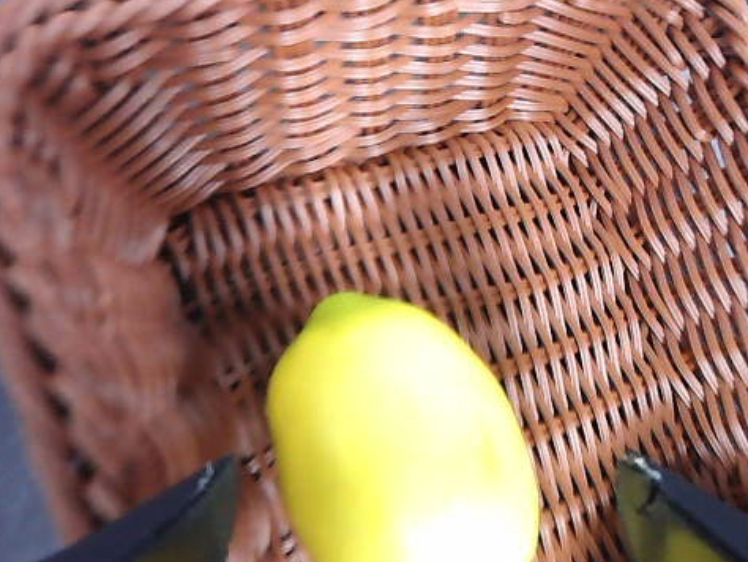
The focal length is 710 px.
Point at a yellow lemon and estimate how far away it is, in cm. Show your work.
Position in the image: (404, 464)
Endpoints: (282, 504), (519, 425)
Size in pixels = sqrt((519 - 282)**2 + (504 - 425)**2) = 250 px
Physical size ~ 5.6 cm
Depth = focal length * physical size / size in pixels = 710 * 5.6 / 250 = 15.9 cm
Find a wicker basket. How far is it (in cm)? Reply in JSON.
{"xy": [576, 190], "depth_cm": 23.4}
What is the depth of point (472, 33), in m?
0.195
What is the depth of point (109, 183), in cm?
16.9
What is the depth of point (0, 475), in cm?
18.2
